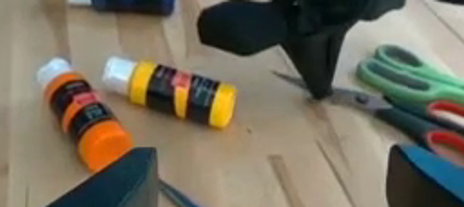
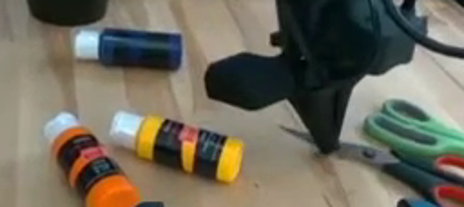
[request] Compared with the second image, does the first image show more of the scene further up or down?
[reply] down
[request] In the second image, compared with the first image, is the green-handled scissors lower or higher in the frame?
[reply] lower
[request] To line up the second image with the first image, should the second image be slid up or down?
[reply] up
